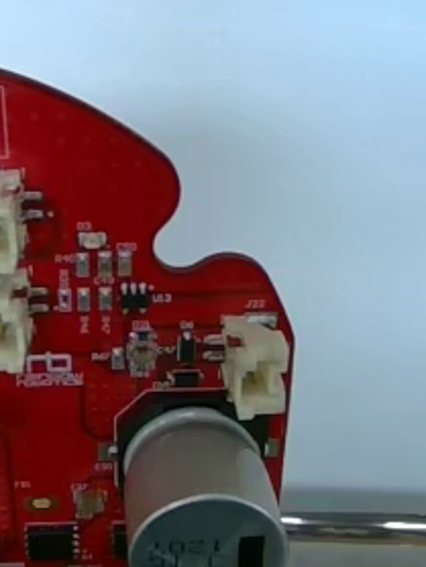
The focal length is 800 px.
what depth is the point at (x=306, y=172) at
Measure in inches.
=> The camera is 8.5 inches from the point at (x=306, y=172).
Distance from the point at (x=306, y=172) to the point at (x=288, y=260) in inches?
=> Approximately 1.0 inches.
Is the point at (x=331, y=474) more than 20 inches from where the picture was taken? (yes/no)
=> no
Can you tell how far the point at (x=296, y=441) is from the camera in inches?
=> It's roughly 10.1 inches from the lens.
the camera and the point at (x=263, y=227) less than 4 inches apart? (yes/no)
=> no
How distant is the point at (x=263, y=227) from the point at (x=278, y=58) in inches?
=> My estimate is 1.8 inches.
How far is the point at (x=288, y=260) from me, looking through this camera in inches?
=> The point at (x=288, y=260) sits about 8.9 inches away.
